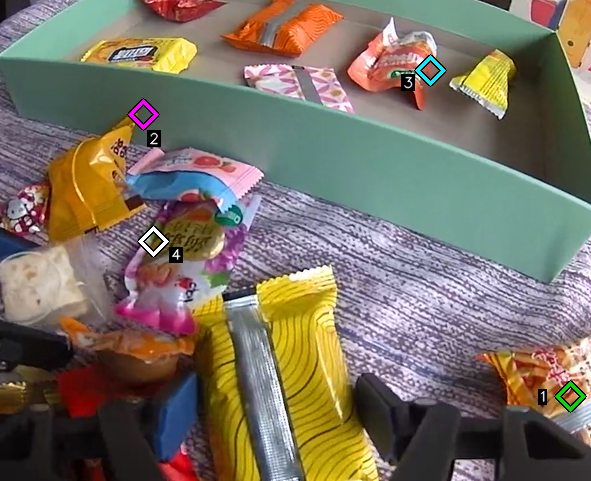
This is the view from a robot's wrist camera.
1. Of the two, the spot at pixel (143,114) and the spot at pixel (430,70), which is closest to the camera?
the spot at pixel (143,114)
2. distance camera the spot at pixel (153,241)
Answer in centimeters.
around 19.3 cm
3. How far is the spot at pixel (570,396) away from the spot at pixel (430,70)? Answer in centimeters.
around 26.2 cm
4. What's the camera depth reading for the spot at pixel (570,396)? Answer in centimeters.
around 13.0 cm
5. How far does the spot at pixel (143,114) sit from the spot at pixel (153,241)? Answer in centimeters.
around 7.9 cm
